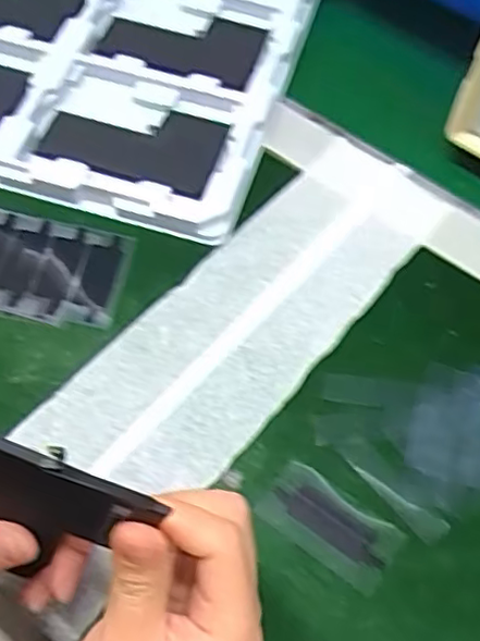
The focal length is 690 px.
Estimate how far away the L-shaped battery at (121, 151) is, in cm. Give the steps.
Opposite edges: (54, 119), (217, 164)
Real size: about 10.6 cm
Apparent size = sqrt((217 - 54)^2 + (164 - 119)^2) = 169 px
Distance from the camera = focal length * real size / apparent size = 690 * 10.6 / 169 = 43.3 cm
